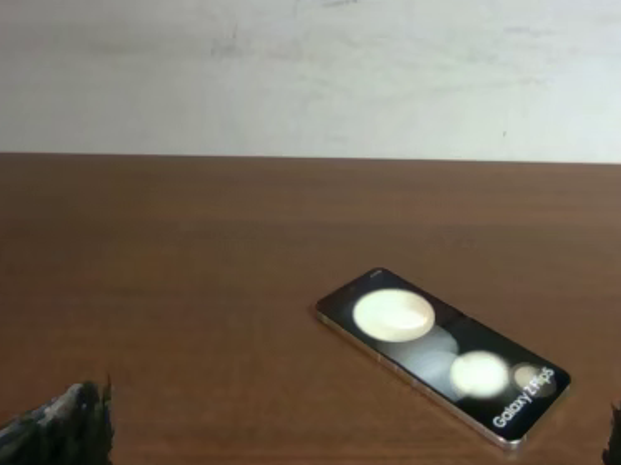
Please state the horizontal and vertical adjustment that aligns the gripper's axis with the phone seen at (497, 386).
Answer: Go 7.5 cm to the right and 15.0 cm down.
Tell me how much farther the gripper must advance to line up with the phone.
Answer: 17.7 cm along the approach axis.
